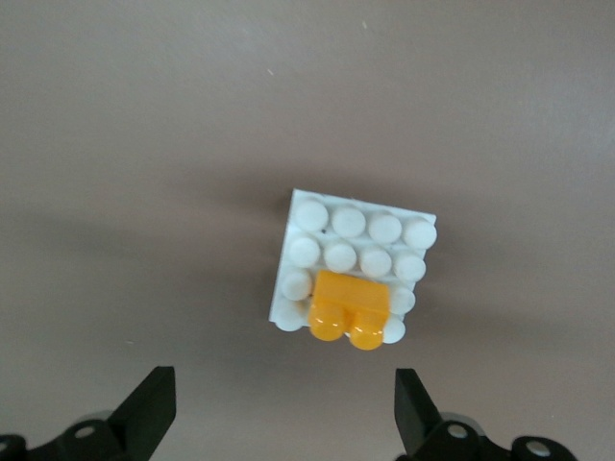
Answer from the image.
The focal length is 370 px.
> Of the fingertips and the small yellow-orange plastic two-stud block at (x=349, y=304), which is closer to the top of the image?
the small yellow-orange plastic two-stud block at (x=349, y=304)
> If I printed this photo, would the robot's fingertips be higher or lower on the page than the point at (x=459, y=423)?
higher
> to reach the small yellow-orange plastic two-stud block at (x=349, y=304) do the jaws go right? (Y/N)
Y
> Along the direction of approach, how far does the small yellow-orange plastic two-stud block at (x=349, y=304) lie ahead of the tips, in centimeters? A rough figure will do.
13 cm
